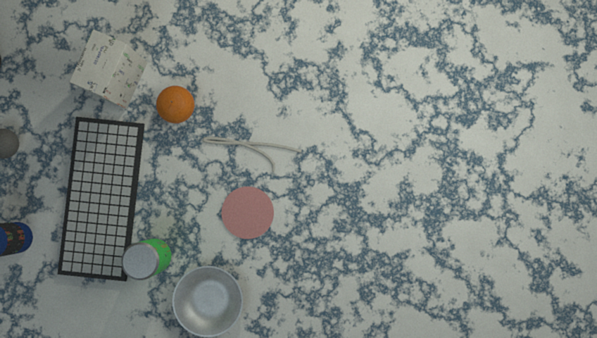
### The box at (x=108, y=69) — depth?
That's 3.8 feet.

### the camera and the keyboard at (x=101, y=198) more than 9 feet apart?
No.

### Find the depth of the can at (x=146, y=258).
The camera is 3.9 feet from the can at (x=146, y=258).

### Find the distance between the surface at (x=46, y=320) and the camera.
Estimated at 4.3 feet.

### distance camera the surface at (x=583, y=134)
That's 4.3 feet.

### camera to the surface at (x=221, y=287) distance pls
Around 4.3 feet.

